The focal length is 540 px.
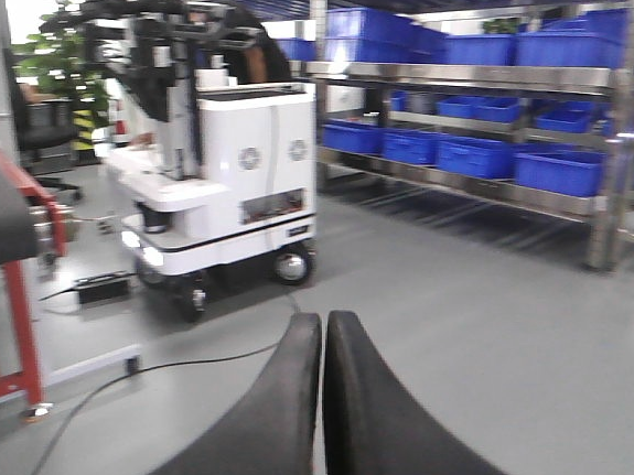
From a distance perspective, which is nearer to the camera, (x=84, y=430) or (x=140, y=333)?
(x=84, y=430)

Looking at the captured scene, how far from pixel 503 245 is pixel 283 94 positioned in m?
1.435

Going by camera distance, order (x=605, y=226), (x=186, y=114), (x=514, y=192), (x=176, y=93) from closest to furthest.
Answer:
(x=176, y=93), (x=186, y=114), (x=605, y=226), (x=514, y=192)

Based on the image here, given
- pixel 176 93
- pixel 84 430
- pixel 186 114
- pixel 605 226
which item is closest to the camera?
pixel 84 430

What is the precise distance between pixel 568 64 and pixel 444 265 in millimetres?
1043

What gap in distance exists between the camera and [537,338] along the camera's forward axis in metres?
1.967

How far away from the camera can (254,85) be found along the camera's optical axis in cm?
245.4

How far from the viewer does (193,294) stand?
2.118 m

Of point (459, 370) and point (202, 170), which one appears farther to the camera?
point (202, 170)

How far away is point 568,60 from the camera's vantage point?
2.334m

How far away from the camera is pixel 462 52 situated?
270.5cm

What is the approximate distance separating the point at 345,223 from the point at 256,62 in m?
1.080

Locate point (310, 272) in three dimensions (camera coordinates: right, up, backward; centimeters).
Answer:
(-2.9, -15.6, -241.5)

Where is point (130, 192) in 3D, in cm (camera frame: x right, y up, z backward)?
(-74.0, 18.1, -218.3)

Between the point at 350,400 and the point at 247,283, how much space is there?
2.374 metres

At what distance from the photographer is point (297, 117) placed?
2133 mm

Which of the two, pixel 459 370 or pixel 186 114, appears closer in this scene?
pixel 459 370

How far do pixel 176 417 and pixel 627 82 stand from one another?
2.095 metres

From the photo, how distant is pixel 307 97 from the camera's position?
6.997 feet

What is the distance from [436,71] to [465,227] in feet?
2.997

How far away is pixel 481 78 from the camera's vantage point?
2589 millimetres

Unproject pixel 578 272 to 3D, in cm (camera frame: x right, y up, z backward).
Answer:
(119.4, -16.0, -250.1)

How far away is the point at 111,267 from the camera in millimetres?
2721
